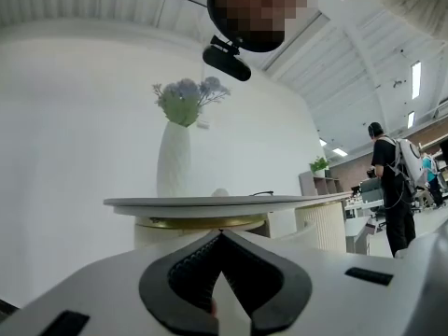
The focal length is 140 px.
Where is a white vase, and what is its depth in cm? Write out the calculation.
Position in the image: (175, 151)
Edge pixels: (159, 159), (189, 162)
Size in the image = sqrt((189 - 159)^2 + (162 - 159)^2) = 30 px
True size: about 6.5 cm
Distance = focal length * true size / size in the image = 140 * 6.5 / 30 = 30.3 cm
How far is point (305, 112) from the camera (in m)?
2.023
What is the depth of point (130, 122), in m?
0.724
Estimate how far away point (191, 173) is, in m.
0.815
